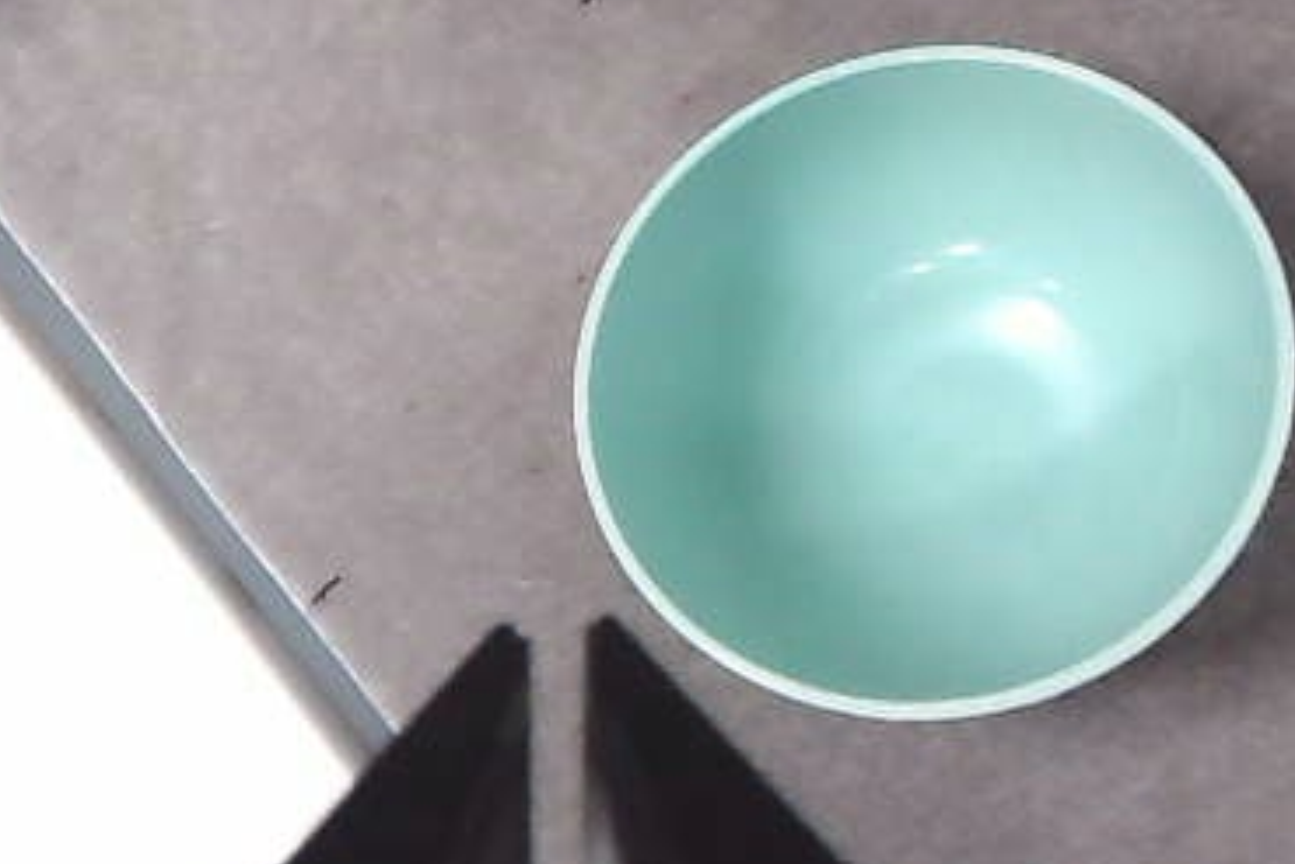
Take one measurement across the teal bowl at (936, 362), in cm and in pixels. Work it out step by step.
Physical size ≈ 12.1 cm
Edges: (594, 497), (1278, 269)
Size in the image = √((1278 − 594)² + (497 − 269)²) = 721 px
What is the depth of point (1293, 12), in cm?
32.2
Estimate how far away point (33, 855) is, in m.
0.359
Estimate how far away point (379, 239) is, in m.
0.390
